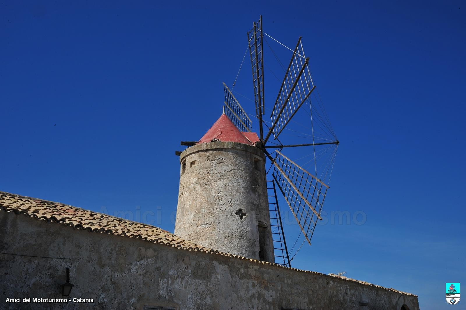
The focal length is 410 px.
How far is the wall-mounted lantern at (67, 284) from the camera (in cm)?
546.5
